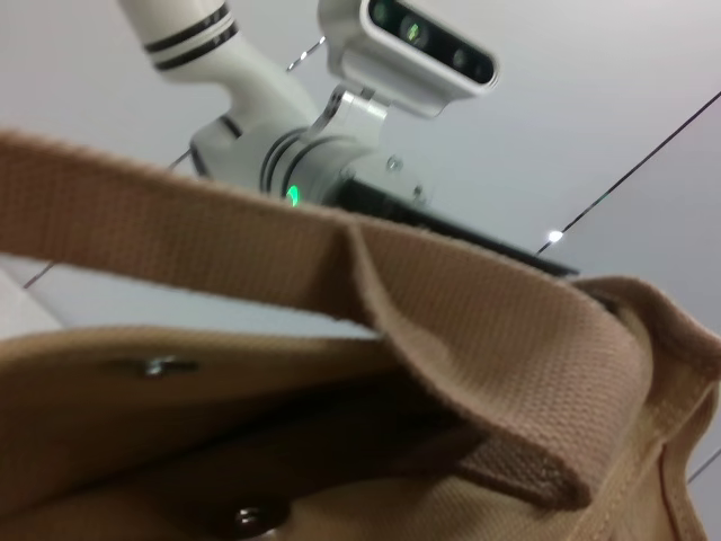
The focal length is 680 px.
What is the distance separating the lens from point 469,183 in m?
0.887

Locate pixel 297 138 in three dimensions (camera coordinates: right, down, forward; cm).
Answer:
(-3.4, -6.4, 32.5)

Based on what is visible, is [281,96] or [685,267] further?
[685,267]

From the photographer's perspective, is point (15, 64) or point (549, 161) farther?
point (549, 161)

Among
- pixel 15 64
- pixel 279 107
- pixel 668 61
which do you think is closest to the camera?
pixel 279 107

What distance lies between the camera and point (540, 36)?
2.787 feet

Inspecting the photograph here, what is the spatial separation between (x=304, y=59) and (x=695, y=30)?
50.5 cm

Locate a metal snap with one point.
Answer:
(153, 363)

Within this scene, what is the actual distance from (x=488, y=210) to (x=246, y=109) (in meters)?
0.543

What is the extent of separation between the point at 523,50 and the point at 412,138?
0.173 m

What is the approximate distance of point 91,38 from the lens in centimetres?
72.0

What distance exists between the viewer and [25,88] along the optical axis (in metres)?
0.711

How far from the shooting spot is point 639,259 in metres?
0.811

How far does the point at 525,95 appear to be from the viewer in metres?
0.869

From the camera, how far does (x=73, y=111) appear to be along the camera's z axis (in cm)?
73.2

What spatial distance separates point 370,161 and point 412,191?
0.022m

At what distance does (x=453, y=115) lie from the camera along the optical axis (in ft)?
2.815

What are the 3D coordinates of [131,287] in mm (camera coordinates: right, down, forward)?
(-280, 19, 810)
